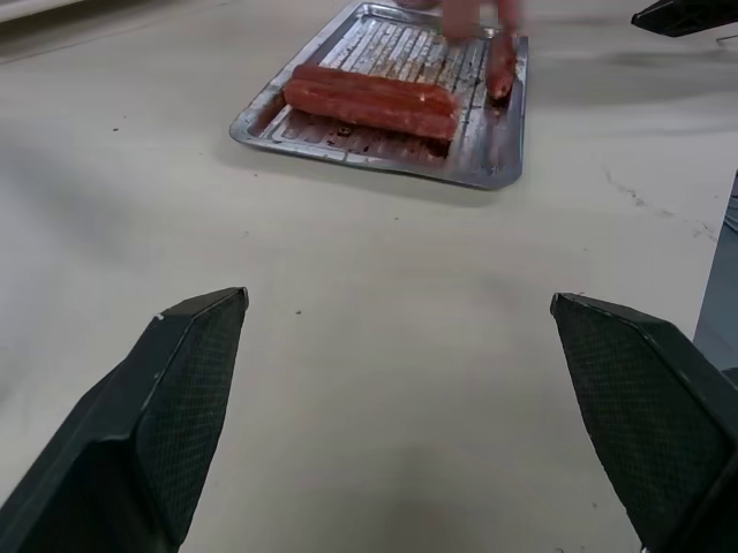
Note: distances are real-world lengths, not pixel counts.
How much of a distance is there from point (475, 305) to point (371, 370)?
0.046 m

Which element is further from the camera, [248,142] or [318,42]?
[318,42]

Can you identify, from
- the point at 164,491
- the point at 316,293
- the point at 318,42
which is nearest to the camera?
the point at 164,491

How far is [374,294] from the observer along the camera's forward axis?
16.6 cm

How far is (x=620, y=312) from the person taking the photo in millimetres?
83

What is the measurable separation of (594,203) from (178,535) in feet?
0.697

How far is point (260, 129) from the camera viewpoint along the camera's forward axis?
0.236 metres

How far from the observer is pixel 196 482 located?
0.238 ft

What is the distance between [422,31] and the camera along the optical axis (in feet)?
1.122

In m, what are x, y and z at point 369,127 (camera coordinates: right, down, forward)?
(0.001, -0.081, 0.243)

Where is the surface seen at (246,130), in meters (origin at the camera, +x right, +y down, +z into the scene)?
(-0.062, -0.076, 0.233)

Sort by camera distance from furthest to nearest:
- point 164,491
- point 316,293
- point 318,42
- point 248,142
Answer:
point 318,42 → point 248,142 → point 316,293 → point 164,491

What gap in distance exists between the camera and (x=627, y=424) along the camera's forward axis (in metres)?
0.074

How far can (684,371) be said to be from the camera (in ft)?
0.211

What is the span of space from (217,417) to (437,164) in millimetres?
169

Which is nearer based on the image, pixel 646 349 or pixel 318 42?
pixel 646 349

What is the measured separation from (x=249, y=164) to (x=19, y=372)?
13.0 centimetres

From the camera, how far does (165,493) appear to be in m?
0.062

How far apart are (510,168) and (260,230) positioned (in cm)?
12.2

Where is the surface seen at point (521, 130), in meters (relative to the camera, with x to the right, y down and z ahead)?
(0.084, -0.080, 0.246)

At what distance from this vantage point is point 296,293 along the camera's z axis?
0.165 meters

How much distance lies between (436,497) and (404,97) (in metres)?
0.187

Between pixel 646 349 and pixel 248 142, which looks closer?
pixel 646 349
